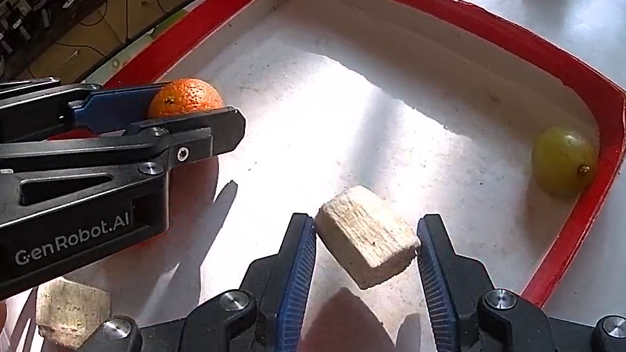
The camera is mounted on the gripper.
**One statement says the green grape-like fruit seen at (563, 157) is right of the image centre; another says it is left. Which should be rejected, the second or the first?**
The second

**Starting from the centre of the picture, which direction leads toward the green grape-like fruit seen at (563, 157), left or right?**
Right

